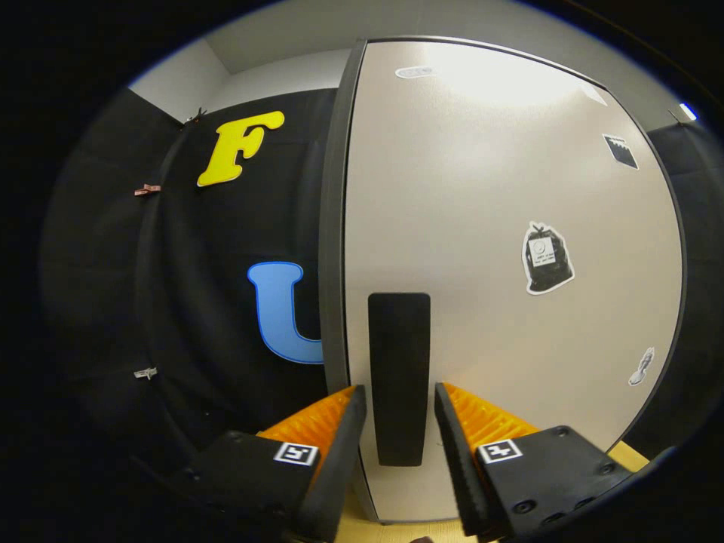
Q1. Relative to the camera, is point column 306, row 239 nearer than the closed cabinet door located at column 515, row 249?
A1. no

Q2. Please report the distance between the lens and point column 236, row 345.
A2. 65.0 cm

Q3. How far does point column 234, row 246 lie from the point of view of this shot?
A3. 66.2 cm

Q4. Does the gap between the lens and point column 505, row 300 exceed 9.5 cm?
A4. yes

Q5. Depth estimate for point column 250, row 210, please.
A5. 66.1 cm

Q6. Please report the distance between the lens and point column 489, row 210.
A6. 14.0 cm

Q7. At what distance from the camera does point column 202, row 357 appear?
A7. 65.0 cm

